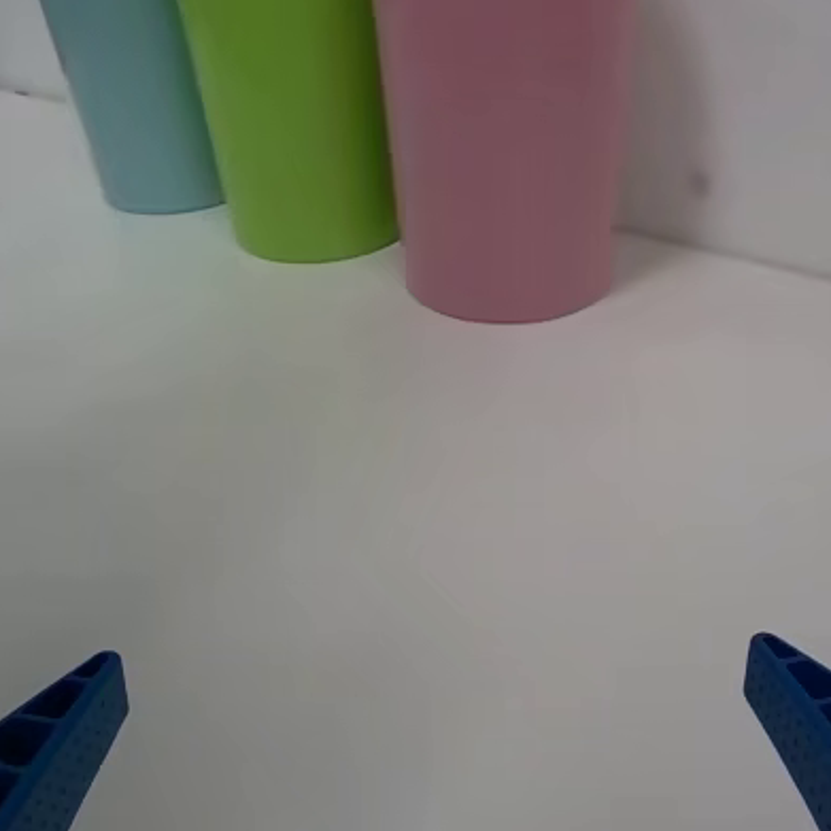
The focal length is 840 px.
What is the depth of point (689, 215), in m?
0.612
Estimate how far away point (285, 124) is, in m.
0.568
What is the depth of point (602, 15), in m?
0.440
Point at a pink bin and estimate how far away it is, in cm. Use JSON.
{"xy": [504, 105], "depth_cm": 46.1}
